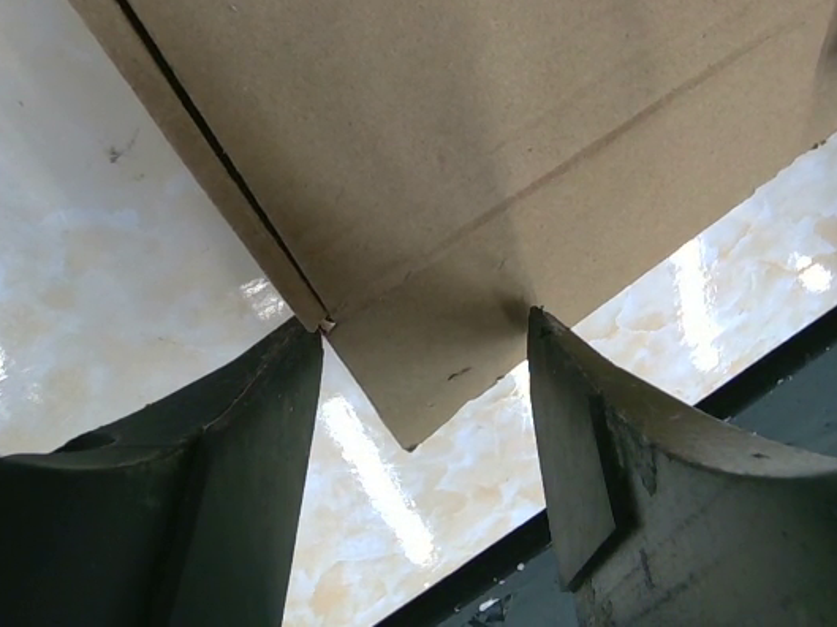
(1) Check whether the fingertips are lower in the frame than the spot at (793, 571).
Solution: no
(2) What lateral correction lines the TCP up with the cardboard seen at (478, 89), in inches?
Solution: 0.4 in right
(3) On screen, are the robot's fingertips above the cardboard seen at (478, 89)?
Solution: no
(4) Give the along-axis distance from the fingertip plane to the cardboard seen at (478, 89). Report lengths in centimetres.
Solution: 1.5 cm
